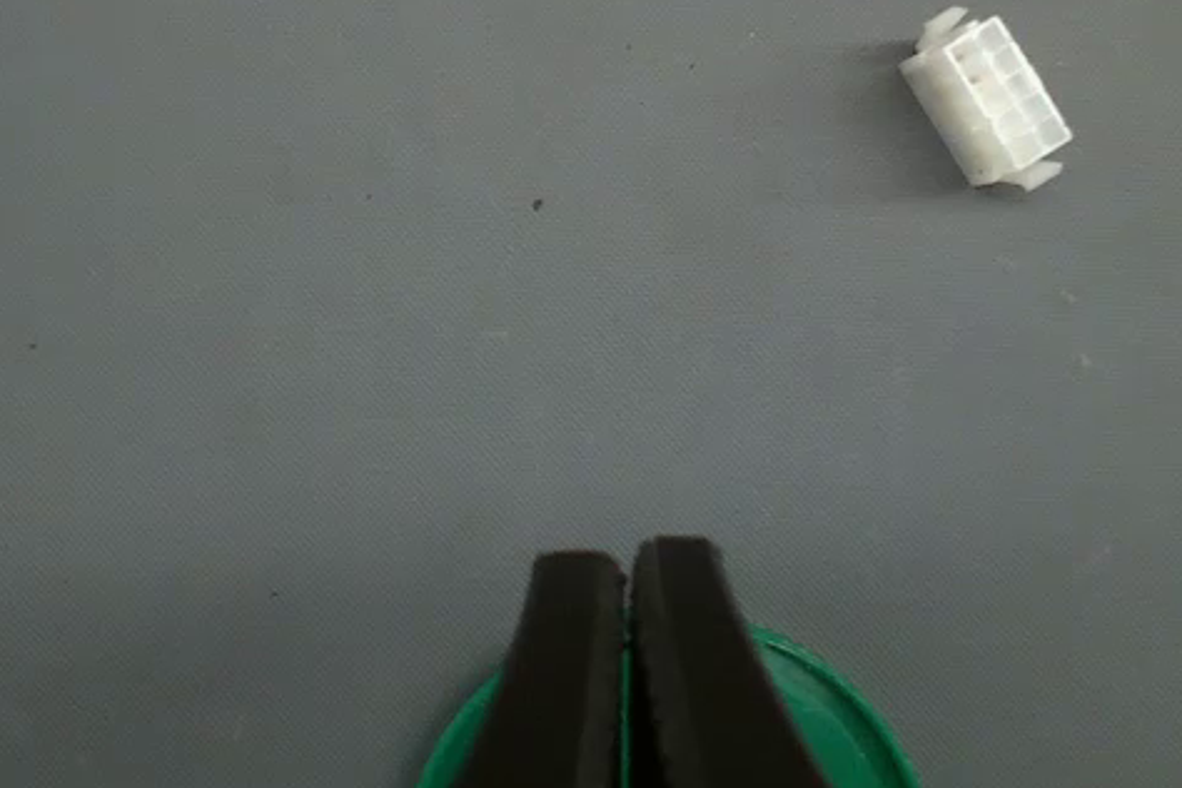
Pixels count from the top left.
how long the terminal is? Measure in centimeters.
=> About 3.2 cm, I think.
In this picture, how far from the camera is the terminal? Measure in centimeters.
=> Maybe 23.7 cm.
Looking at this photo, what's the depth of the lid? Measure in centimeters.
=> The camera is 25.4 cm from the lid.
